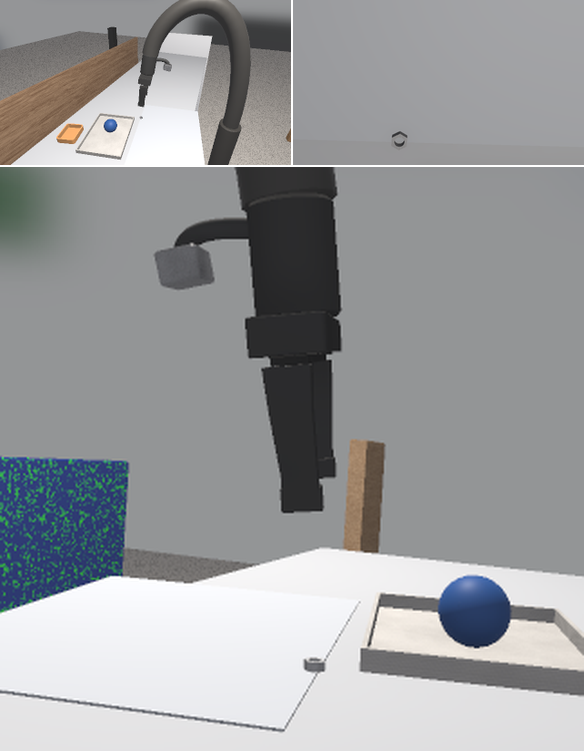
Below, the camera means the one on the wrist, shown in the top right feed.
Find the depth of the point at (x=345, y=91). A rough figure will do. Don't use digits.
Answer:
twenty-six centimetres
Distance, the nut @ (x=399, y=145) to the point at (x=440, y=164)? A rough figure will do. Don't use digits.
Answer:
four centimetres
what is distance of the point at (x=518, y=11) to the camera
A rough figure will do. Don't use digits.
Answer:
twenty-six centimetres
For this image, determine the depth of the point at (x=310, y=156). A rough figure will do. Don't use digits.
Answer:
twenty-seven centimetres
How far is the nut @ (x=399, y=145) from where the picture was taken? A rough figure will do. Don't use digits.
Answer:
twenty-seven centimetres
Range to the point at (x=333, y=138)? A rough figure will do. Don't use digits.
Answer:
twenty-six centimetres
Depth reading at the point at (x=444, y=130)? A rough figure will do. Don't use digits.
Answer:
twenty-seven centimetres
